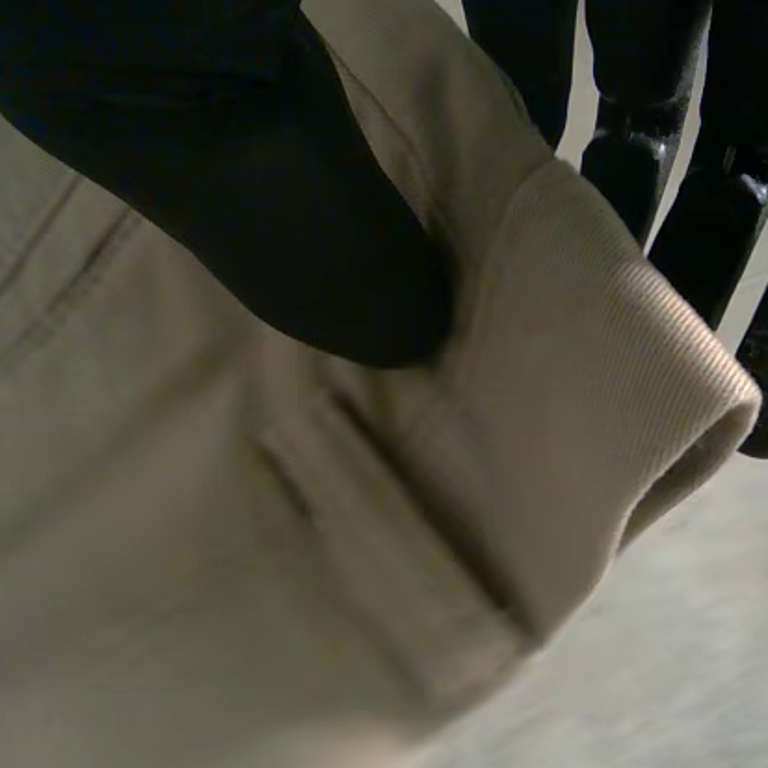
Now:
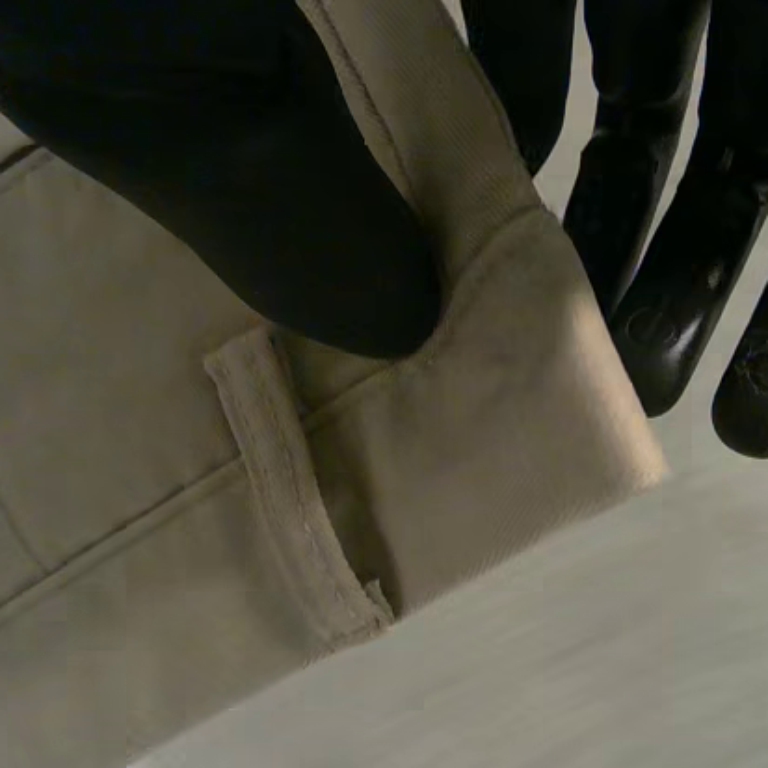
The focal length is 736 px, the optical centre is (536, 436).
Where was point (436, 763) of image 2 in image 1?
out of view
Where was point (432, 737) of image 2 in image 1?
out of view
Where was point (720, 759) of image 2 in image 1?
out of view
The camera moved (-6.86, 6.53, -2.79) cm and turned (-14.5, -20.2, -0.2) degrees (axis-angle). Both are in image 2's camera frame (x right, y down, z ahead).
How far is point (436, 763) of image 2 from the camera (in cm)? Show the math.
In image 1: out of view, so can't triangulate
Estimated depth ≈ 59.3 cm
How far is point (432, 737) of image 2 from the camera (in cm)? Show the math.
In image 1: out of view, so can't triangulate
Estimated depth ≈ 59.5 cm
